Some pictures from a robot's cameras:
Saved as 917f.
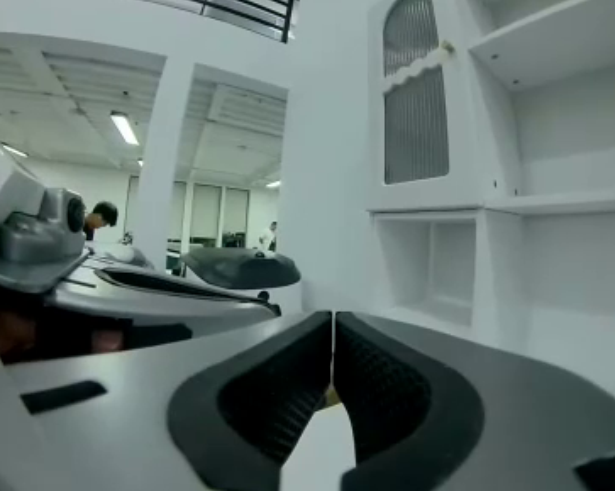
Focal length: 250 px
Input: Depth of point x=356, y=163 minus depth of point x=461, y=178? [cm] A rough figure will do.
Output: Around 69 cm
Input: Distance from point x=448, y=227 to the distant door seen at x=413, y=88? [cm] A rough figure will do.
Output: Around 39 cm
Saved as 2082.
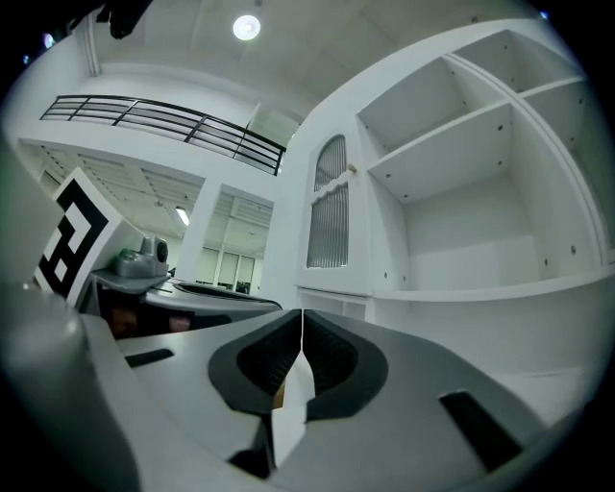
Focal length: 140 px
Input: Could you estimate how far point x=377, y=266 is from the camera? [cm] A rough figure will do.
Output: Around 30 cm
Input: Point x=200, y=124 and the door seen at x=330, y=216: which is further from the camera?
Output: Point x=200, y=124
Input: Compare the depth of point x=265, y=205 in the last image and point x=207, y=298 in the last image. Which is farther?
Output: Point x=265, y=205 in the last image
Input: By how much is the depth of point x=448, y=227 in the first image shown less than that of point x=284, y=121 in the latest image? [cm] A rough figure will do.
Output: 227 cm
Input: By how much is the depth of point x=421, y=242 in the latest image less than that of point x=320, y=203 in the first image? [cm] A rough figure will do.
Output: 97 cm
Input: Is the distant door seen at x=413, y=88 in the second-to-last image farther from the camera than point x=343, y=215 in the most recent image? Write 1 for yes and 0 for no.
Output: 1
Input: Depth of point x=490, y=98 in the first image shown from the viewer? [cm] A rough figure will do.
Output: Around 39 cm
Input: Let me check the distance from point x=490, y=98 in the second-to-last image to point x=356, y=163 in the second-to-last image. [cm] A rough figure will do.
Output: Around 72 cm
